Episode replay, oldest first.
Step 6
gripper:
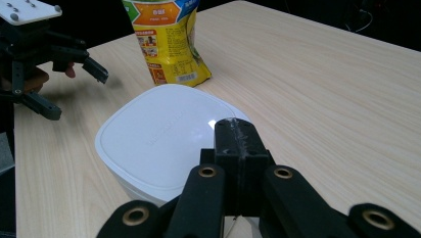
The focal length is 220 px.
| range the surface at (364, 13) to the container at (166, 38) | 1585 mm. |
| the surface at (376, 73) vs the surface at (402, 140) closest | The surface at (402, 140). |
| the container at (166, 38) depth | 302 mm. |
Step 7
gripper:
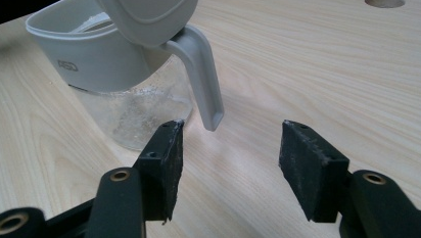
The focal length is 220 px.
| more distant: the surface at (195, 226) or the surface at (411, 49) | The surface at (411, 49). |
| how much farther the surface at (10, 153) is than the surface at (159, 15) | 95 mm. |
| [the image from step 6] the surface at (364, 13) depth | 1379 mm. |
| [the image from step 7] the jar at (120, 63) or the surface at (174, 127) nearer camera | The surface at (174, 127). |
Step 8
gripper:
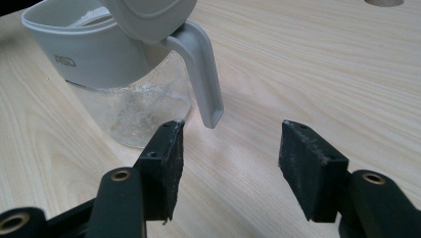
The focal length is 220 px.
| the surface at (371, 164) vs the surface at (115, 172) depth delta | 87 mm. |
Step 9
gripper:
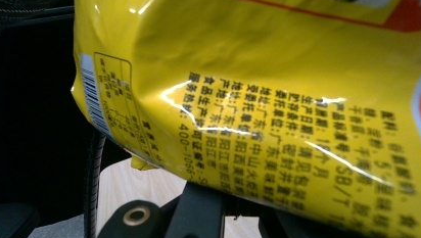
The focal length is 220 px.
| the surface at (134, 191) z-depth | 320 mm. |
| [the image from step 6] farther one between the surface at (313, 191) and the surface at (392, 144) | The surface at (392, 144). |
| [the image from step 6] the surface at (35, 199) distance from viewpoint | 235 mm. |
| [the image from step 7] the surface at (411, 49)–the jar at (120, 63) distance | 296 mm. |
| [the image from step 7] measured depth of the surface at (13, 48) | 358 mm. |
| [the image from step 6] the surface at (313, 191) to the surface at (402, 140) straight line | 264 mm. |
